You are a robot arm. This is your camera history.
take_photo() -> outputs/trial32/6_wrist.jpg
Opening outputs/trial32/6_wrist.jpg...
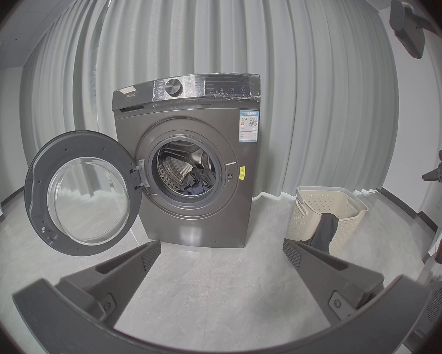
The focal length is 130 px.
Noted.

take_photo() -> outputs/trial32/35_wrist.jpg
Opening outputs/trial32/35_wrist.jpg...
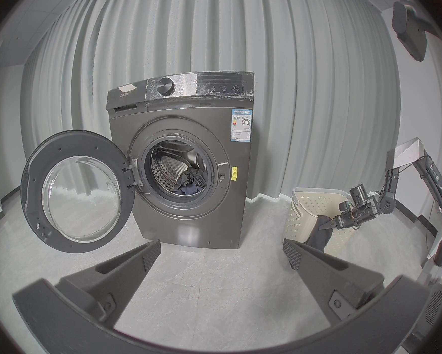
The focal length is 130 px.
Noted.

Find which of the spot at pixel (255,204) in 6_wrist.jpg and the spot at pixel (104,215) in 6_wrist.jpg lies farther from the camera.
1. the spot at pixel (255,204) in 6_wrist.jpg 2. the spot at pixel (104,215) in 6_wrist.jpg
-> 1
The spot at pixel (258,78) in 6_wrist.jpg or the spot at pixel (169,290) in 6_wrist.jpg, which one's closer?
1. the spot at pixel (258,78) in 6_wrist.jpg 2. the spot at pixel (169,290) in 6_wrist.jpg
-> 1
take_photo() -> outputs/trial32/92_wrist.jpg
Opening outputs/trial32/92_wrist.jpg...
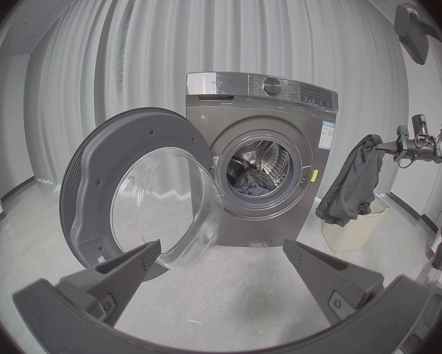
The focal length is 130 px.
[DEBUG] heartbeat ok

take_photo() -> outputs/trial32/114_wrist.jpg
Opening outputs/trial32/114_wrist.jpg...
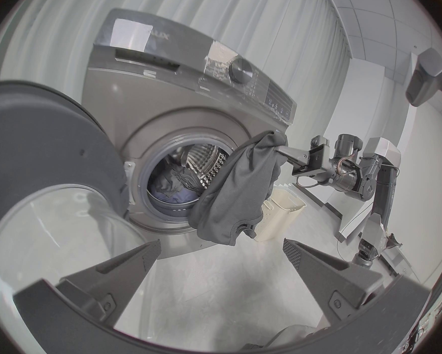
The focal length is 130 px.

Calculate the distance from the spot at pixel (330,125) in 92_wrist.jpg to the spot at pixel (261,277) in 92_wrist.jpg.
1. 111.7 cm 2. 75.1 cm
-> 2
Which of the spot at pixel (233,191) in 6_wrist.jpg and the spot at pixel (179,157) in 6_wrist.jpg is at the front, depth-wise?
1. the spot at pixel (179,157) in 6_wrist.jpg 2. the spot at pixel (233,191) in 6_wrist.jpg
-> 2
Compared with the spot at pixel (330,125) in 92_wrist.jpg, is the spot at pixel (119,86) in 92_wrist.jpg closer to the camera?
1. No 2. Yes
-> 1
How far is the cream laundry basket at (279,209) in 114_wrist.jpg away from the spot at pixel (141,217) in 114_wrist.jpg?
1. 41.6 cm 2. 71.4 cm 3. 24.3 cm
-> 2
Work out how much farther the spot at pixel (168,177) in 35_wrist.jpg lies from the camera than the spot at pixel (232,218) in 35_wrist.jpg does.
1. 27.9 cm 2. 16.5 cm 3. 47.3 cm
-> 2
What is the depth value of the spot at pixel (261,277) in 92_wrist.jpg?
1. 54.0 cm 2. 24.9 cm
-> 1
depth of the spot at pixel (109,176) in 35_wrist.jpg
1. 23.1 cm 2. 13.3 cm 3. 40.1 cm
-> 3
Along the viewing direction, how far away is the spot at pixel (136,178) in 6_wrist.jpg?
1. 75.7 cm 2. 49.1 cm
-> 2
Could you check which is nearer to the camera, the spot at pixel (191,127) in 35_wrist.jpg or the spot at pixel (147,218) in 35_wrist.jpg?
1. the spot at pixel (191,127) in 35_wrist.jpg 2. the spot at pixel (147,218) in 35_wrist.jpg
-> 1
